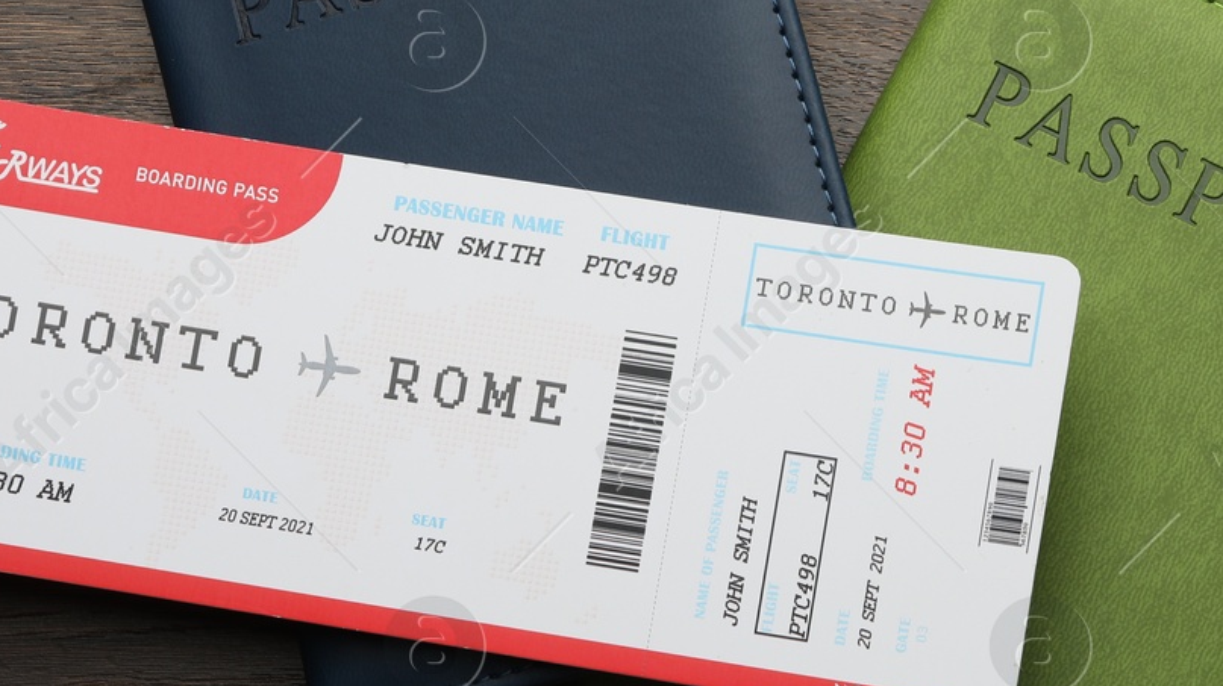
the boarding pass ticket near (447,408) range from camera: 9.8 inches
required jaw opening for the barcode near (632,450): 0.3 inches
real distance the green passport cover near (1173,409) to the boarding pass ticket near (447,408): 4.2 inches
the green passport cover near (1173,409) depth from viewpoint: 10.0 inches
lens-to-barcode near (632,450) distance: 9.8 inches
